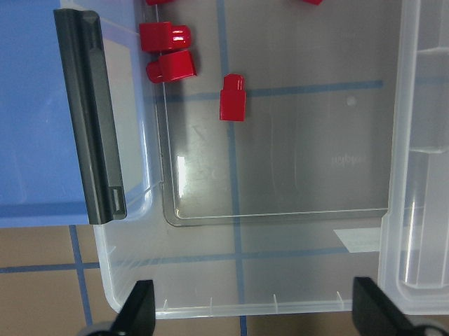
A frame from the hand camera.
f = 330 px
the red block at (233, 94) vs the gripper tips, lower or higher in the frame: higher
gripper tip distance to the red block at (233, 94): 27.6 cm
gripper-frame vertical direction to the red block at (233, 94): up
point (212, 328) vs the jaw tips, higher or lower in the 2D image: lower
